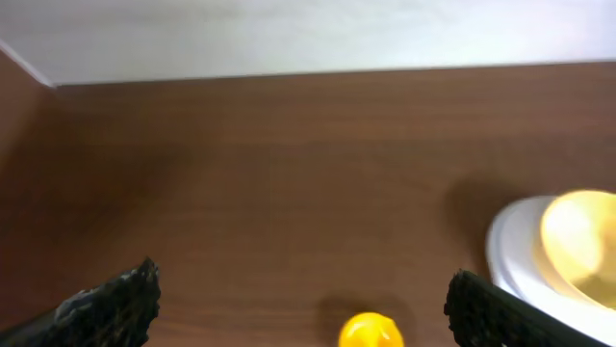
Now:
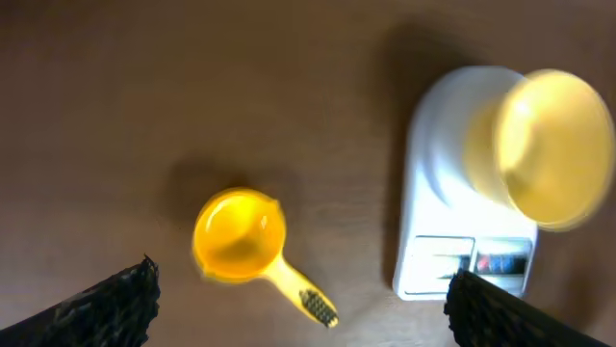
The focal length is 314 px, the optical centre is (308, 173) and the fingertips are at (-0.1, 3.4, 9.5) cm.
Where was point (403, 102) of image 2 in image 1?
[475, 237]
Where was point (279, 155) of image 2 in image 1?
[387, 287]
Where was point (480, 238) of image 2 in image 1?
out of view
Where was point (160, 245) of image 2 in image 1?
out of view
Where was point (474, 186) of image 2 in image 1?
[555, 290]
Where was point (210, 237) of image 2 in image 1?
out of view
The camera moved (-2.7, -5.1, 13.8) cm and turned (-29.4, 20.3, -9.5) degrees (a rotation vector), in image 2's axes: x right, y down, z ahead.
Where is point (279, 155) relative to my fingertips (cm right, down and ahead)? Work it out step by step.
Same point in image 1: (387, 287)
Lens distortion: small
Corrected for the turn = (387, 287) rotated by (29.4, -20.3, 9.5) degrees = (266, 121)
Parallax in y = 121 - 155 = -34 px
Pixels from centre = 121 - 173 = -52 px
Depth = (focal length * move down - pixels from centre * move ahead) / parallax = (314 * (-5.1) - (-52) * 13.8) / (-34) = (-1601.4 - (-717.6)) / (-34) = -883.8 / (-34) = 26.0 cm
Right of the camera = (x - centre x) * depth / focal length = (279 - 308) * 26.0 / 314 = -2.4 cm
Down from the camera = (y - centre y) * depth / focal length = (155 - 173) * 26.0 / 314 = -1.5 cm
From the fingertips = (right, down, depth) - fingertips = (-2.4, -1.5, 26.0) - (-0.1, 3.4, 9.5) = (-2.3, -4.9, 16.5) cm
Would closing now pinch that exact spot? no
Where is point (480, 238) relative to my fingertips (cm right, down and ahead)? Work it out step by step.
Same point in image 1: out of view, so can't triangulate
Estimated depth ≈ 29.9 cm
Right of the camera ≈ 16.6 cm
Down from the camera ≈ 6.2 cm
From the fingertips = (right, down, depth) - fingertips = (16.6, 6.2, 29.9) - (-0.1, 3.4, 9.5) = (16.7, 2.8, 20.4) cm
Would closing now pinch that exact spot? no
